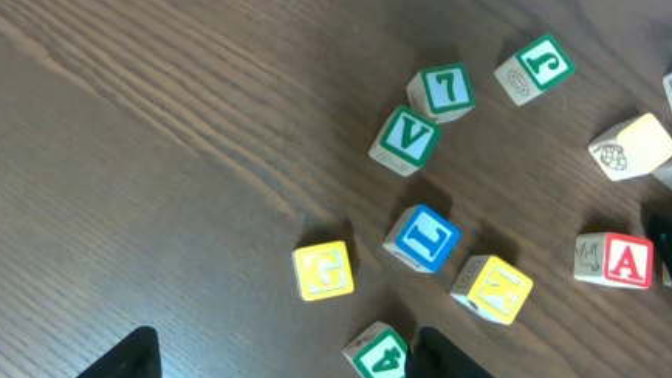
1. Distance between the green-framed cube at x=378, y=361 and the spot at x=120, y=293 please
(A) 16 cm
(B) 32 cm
A
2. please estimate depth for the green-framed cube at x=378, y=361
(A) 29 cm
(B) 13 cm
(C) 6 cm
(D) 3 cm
A
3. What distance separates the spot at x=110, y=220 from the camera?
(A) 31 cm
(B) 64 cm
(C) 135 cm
A
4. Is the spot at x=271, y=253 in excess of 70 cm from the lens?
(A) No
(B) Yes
A
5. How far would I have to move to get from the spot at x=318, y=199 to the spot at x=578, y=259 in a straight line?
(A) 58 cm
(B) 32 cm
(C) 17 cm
C
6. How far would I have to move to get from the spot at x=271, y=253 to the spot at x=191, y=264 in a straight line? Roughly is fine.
5 cm
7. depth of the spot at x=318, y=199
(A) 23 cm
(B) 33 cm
B
